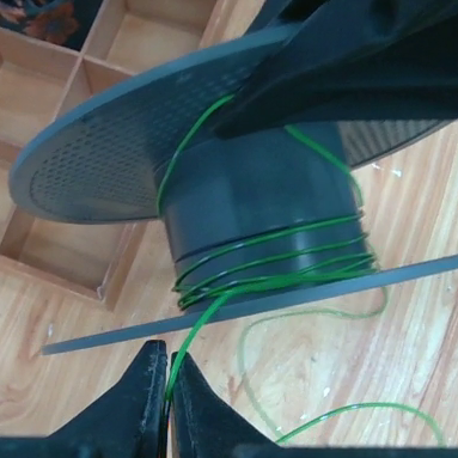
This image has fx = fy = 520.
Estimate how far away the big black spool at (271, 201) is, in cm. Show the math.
True span ≈ 7.1 cm
Endpoints: (165, 225), (351, 184)
Apparent span = √((351 - 165)² + (225 - 184)²) = 190 px
Depth = focal length · true span / apparent span = 520 · 7.1 / 190 = 19.4 cm
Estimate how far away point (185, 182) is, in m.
0.194
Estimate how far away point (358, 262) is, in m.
0.184
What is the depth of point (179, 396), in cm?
10.5
